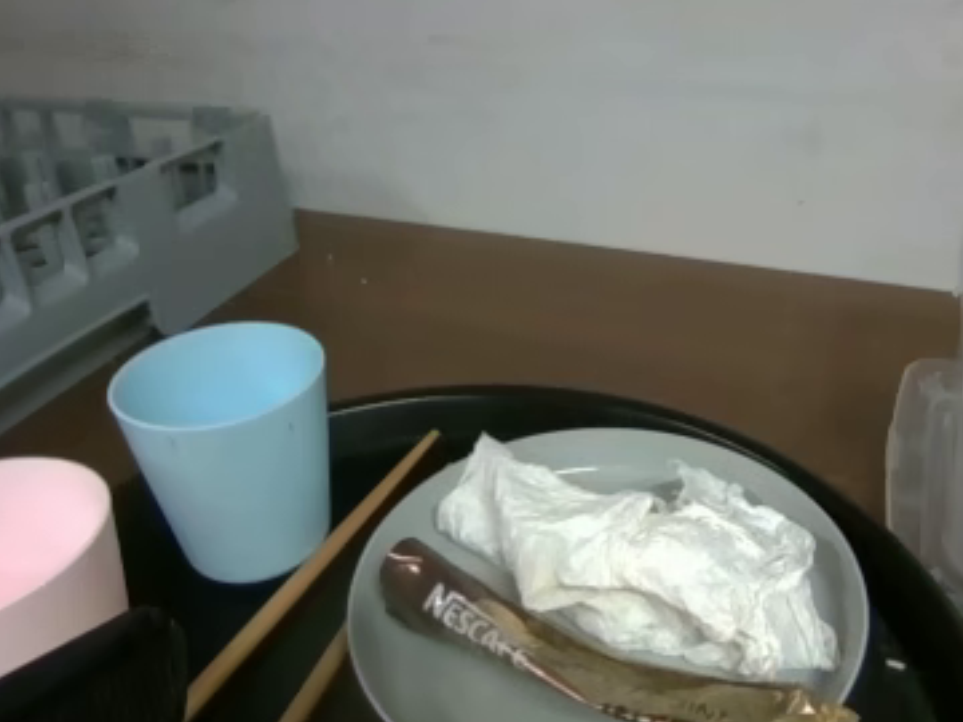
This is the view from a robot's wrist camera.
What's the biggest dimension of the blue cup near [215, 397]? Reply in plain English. The span of the blue cup near [215, 397] along its longest direction is 0.101 metres.
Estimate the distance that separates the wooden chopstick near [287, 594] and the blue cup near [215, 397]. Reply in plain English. The straight-line distance between the wooden chopstick near [287, 594] and the blue cup near [215, 397] is 0.087 metres.
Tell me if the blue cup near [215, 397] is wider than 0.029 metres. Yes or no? yes
